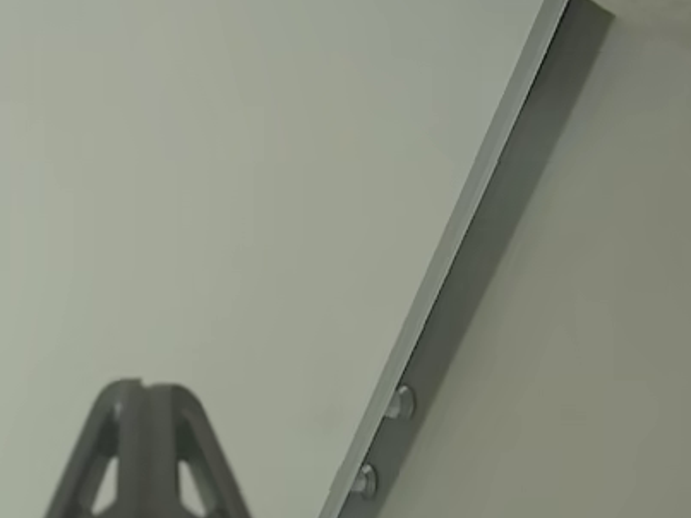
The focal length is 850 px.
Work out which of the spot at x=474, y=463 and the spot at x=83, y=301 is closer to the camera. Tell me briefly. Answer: The spot at x=83, y=301 is in front.
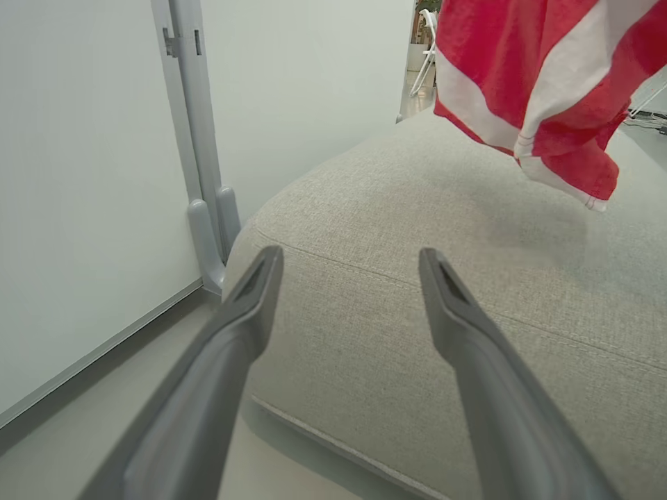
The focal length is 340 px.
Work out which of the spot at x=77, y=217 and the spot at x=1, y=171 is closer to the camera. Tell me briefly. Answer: The spot at x=1, y=171 is in front.
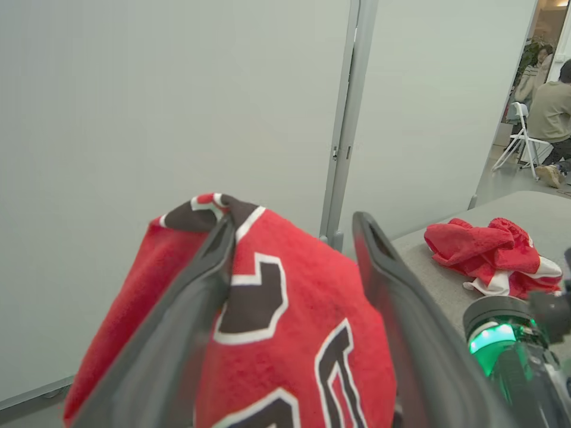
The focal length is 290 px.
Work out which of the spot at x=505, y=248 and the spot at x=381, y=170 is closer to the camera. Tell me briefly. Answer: The spot at x=505, y=248 is in front.
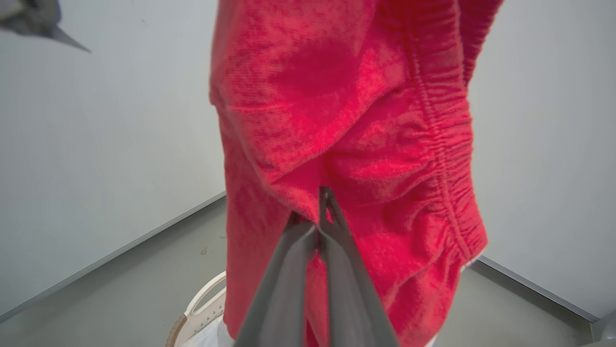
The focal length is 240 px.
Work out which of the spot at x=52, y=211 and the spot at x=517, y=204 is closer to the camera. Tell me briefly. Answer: The spot at x=52, y=211 is in front.
